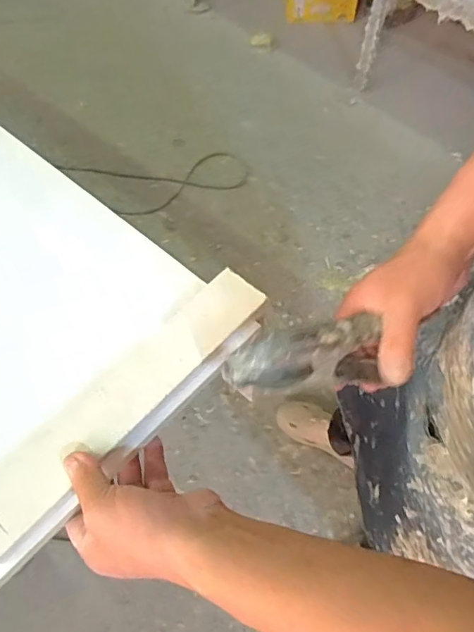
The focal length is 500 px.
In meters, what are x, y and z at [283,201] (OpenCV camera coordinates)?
(0.163, -0.397, 1.819)

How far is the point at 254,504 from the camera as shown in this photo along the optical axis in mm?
1205

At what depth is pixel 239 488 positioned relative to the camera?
4.053 ft

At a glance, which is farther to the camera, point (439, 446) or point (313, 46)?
point (313, 46)

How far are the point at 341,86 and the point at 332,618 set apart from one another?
89.05 inches

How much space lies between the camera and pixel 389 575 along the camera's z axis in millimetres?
282

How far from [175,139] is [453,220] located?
5.900ft

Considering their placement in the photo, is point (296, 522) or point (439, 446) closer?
point (439, 446)

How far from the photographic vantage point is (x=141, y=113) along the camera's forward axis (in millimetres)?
2122

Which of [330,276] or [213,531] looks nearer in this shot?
[213,531]

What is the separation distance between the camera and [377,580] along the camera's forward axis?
0.277 m

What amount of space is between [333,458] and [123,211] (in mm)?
1110

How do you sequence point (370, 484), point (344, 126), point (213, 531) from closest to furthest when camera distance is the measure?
1. point (213, 531)
2. point (370, 484)
3. point (344, 126)

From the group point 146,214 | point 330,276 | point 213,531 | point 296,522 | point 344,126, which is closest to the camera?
point 213,531

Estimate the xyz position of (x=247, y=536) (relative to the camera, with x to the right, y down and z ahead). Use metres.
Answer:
(0.007, 0.141, 0.309)

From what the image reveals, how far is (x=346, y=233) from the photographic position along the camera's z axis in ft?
5.651

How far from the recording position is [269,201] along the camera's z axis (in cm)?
182.0

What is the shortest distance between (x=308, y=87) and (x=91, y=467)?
2.149 meters

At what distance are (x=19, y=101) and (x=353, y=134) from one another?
1363 mm

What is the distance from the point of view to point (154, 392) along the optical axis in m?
0.403

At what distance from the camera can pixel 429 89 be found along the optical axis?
2.162m

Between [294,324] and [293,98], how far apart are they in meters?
1.099

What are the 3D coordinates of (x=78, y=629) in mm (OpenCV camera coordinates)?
(-362, 717, 1078)
